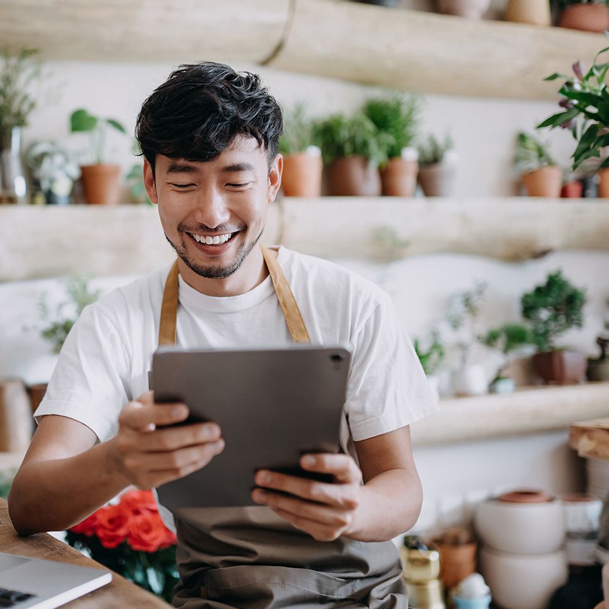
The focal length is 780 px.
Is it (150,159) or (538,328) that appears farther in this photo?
(538,328)

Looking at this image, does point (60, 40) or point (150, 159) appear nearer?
point (150, 159)

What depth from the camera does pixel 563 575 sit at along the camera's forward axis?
11.4 feet

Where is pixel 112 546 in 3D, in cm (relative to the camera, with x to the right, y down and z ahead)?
(-55, 69, 222)

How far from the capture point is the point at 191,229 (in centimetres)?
150

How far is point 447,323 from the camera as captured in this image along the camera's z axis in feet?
12.1

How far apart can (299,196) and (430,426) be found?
1.10 meters

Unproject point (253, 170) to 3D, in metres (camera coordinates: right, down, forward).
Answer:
(-0.10, -0.26, 1.48)

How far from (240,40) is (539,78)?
4.94 ft

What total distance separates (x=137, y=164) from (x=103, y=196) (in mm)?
230

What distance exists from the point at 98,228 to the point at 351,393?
155 cm

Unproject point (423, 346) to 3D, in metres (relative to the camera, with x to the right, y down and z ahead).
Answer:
(0.56, 0.20, 3.63)

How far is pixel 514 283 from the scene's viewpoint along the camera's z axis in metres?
3.86

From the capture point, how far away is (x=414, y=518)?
1377mm

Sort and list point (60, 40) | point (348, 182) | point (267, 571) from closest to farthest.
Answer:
point (267, 571), point (60, 40), point (348, 182)

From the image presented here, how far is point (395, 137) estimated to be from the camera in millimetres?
3369

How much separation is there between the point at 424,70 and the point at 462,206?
0.61 meters

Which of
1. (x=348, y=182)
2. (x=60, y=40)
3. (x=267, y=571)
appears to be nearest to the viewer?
(x=267, y=571)

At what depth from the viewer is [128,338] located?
1.54 meters

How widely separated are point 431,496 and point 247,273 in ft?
7.84

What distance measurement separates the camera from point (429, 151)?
358 cm

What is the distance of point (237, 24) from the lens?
285 centimetres

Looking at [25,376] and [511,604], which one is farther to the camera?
[511,604]
